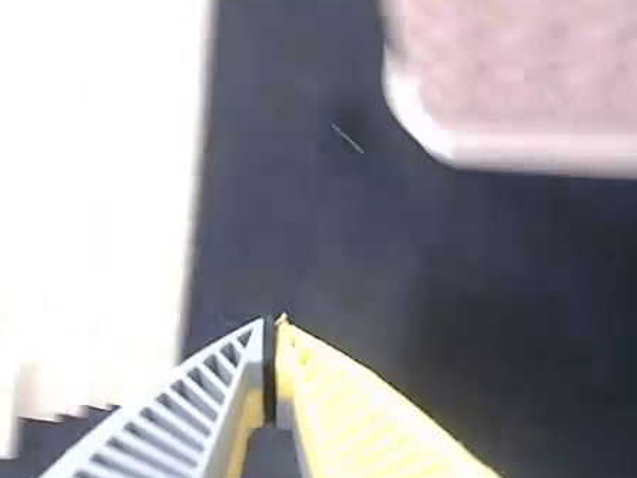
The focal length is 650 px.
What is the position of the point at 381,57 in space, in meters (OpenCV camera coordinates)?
(0.022, -0.064, 0.231)

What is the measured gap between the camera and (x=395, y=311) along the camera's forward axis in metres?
0.206

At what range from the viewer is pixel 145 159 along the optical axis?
0.245 metres

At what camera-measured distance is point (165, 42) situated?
0.846 feet

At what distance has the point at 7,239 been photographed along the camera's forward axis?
248 mm

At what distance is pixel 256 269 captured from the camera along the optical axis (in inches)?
8.74

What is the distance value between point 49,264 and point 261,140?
92 millimetres

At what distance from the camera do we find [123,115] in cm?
25.3

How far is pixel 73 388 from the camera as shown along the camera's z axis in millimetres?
229

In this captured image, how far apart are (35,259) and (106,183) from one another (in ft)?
0.128

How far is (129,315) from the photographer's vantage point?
23.1 cm

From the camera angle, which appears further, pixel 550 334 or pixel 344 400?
pixel 550 334

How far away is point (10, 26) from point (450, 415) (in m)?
0.237

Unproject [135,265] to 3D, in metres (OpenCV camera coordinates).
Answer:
(-0.067, 0.010, 0.235)

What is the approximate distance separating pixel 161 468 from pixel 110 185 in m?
0.173

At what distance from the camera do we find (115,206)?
24.3 cm

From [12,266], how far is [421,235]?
15.4cm

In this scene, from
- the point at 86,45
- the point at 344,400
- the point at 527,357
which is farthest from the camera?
the point at 86,45

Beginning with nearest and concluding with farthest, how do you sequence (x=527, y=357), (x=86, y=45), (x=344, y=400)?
(x=344, y=400), (x=527, y=357), (x=86, y=45)

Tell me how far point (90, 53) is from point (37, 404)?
0.139 m

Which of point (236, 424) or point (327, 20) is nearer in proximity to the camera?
point (236, 424)

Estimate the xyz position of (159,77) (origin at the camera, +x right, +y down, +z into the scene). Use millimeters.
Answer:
(-62, -63, 254)
